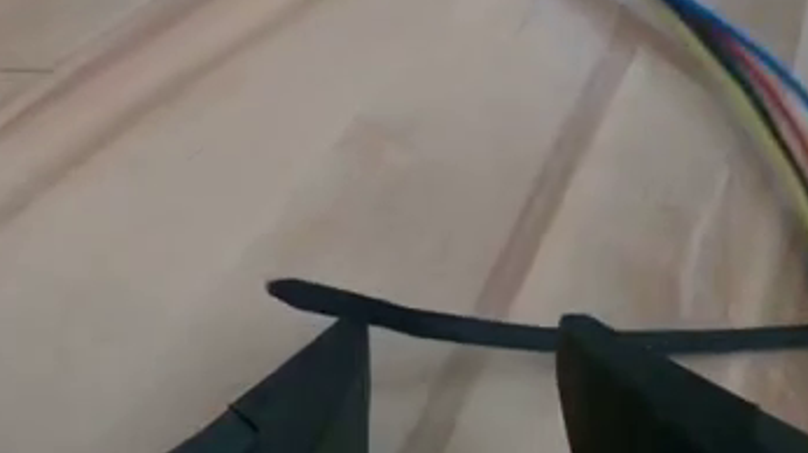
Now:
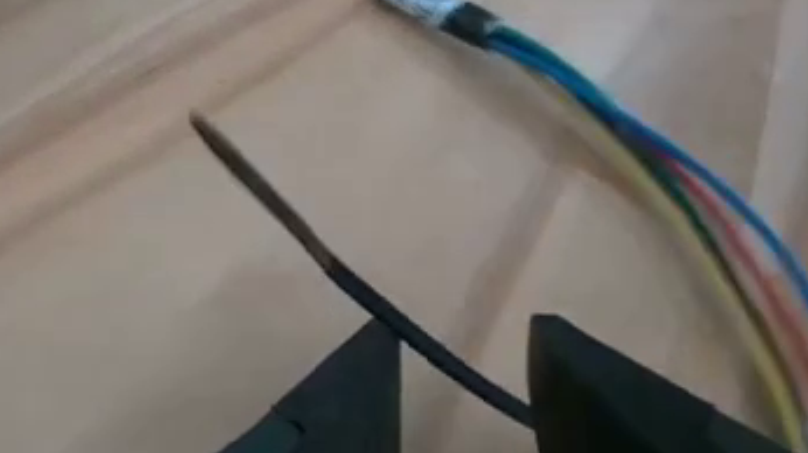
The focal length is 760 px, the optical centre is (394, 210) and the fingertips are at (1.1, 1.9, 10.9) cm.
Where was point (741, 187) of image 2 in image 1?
[787, 63]
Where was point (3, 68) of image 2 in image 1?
out of view
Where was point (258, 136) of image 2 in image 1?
[358, 14]
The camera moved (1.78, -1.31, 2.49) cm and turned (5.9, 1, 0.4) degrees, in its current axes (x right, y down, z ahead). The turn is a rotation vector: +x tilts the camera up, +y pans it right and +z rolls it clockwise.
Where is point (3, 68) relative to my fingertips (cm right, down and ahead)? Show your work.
Match in image 1: out of view, so can't triangulate
Depth ≈ 13.5 cm
Right of the camera = (x - centre x) × depth / focal length = (3 - 394) × 13.5 / 760 = -6.9 cm
Down from the camera = (y - centre y) × depth / focal length = (68 - 210) × 13.5 / 760 = -2.5 cm
From the fingertips = (right, down, depth) - fingertips = (-6.9, -2.5, 13.5) - (1.1, 1.9, 10.9) = (-8.0, -4.4, 2.6) cm
Between the fingers? no
